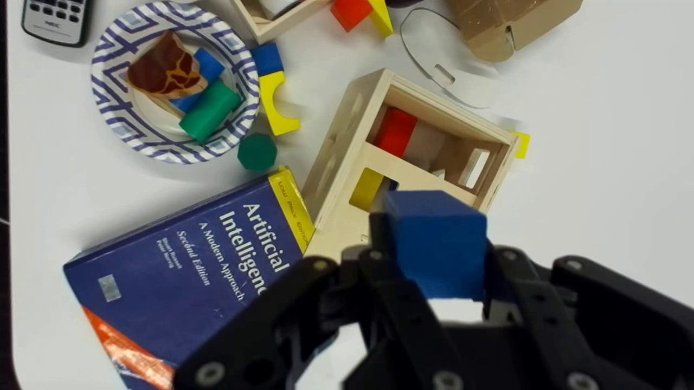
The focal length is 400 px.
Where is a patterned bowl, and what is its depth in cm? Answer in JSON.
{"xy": [145, 126], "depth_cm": 39.3}
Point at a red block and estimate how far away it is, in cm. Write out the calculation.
Location: (398, 123)
Edge pixels: (381, 126), (409, 137)
Apparent span = sqrt((409 - 381)^2 + (137 - 126)^2) = 30 px
Real span ≈ 3.2 cm
Distance from the camera = focal length * real span / apparent span = 400 * 3.2 / 30 = 42.7 cm
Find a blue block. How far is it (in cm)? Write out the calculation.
Location: (437, 225)
Edge pixels: (393, 243), (485, 246)
Apparent span = sqrt((485 - 393)^2 + (246 - 243)^2) = 92 px
Real span ≈ 3.1 cm
Distance from the camera = focal length * real span / apparent span = 400 * 3.1 / 92 = 13.5 cm
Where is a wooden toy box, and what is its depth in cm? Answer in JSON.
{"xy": [468, 144], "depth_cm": 40.2}
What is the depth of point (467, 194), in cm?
35.1
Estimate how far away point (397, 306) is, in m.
0.095
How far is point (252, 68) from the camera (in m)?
0.379
